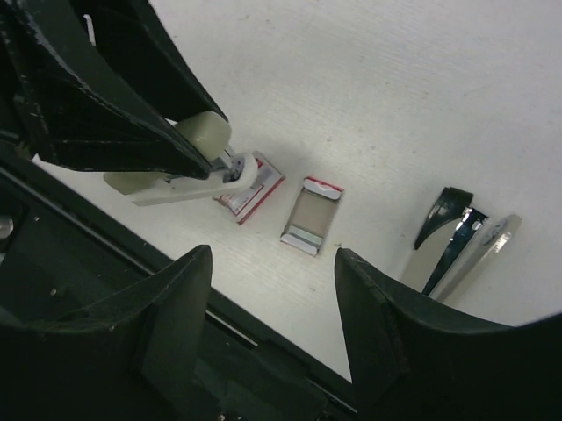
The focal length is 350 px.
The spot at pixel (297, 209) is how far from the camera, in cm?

Roughly 34.5 centimetres

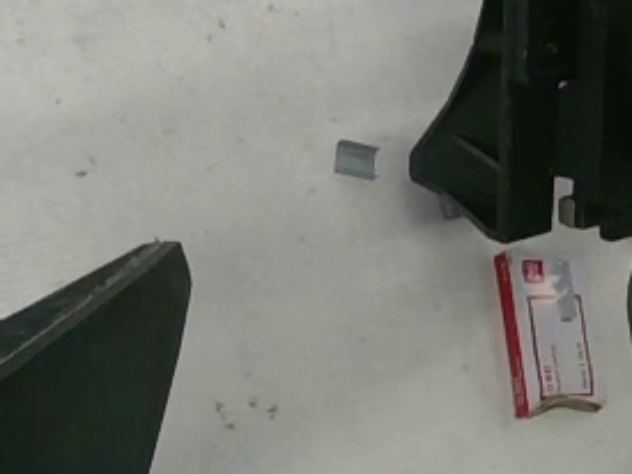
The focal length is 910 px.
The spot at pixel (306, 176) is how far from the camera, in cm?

Roughly 36.2 centimetres

